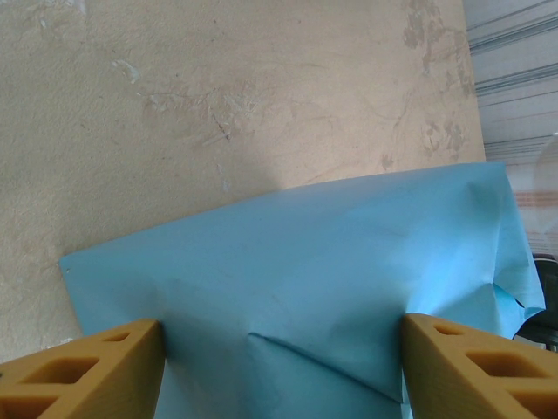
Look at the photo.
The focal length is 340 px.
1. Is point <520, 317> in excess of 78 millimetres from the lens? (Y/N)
Y
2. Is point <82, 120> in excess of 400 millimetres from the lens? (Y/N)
N
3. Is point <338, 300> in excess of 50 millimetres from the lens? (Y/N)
Y
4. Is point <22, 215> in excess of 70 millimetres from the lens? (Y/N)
Y
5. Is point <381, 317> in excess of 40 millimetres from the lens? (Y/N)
Y
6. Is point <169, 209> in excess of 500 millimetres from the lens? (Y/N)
N
